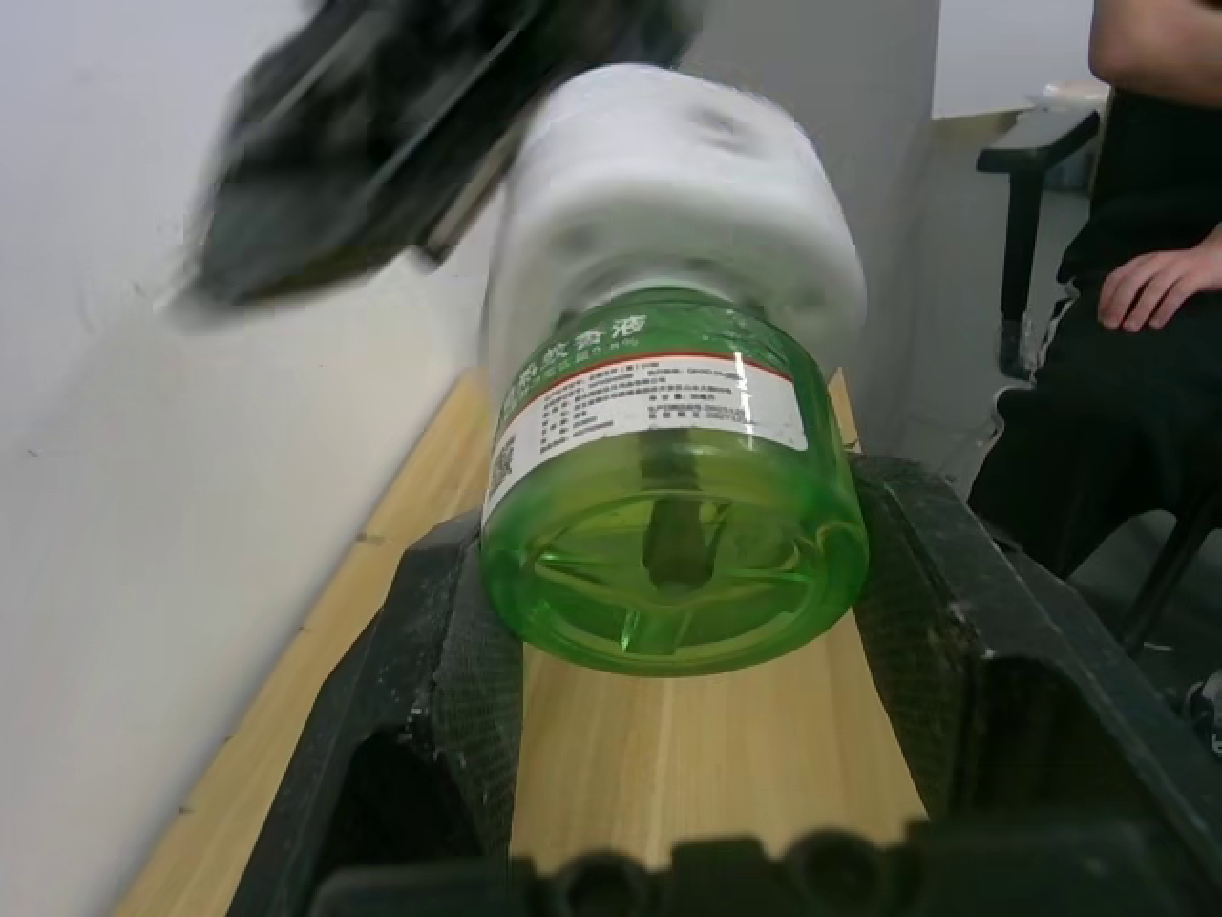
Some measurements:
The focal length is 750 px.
**Would you mind estimating how wide the green liquid bottle seen at (625, 497) is? [mm] Roughly is fine.**
38 millimetres

**Guess how far the green liquid bottle seen at (625, 497) is from the lens. [mm] Roughly is fine.**
71 millimetres

